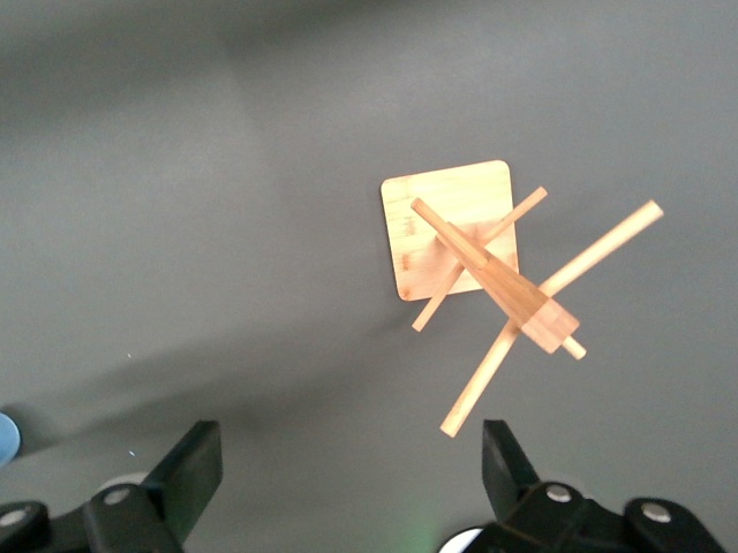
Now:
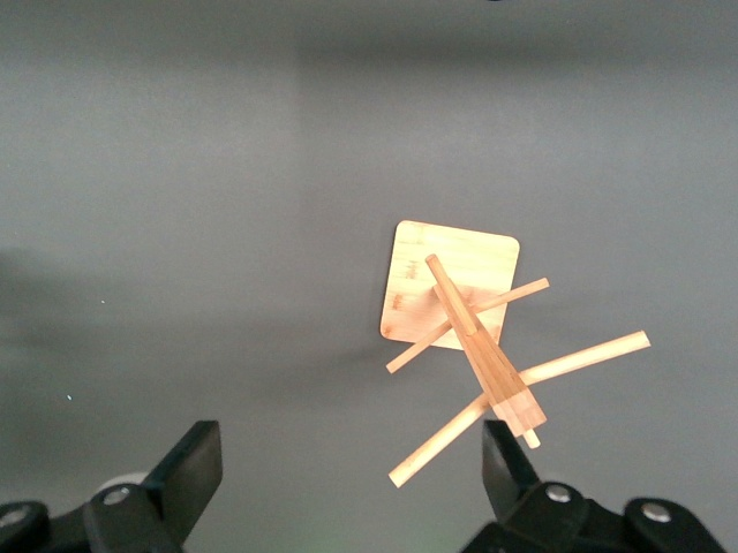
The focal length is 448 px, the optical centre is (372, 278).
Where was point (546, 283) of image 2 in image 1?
[543, 192]
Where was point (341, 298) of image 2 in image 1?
[351, 277]
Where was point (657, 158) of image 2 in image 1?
[621, 27]
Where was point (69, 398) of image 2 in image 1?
[132, 453]
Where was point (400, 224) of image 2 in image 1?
[383, 184]
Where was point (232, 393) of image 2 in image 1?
[279, 401]
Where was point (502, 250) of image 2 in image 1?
[492, 176]
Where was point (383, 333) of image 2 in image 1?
[402, 297]
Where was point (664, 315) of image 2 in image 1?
[677, 186]
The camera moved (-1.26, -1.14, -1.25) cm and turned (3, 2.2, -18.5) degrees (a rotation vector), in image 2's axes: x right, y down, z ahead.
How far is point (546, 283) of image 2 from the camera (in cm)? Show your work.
Match in image 1: (543, 192)
Lens distortion: small
With the camera's turn undone = (543, 192) rotated by (-3, -2.2, 18.5) degrees = (537, 271)
Disparity in y = 271 - 283 = -12 px
Pixels from centre = 271 - 278 = -7 px
Depth = (focal length * move down - pixels from centre * move ahead) / disparity = (448 * (-1.14) - (-7) * (-1.25)) / (-12) = (-510.72 - 8.75) / (-12) = -519.47 / (-12) = 43.3 cm
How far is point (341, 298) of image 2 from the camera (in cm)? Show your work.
Match in image 1: (351, 277)
Lens distortion: small
With the camera's turn undone = (351, 277) rotated by (-3, -2.2, 18.5) degrees = (332, 291)
Disparity in x = 332 - 341 = -9 px, too small to triangulate
Depth ~ 60.8 cm
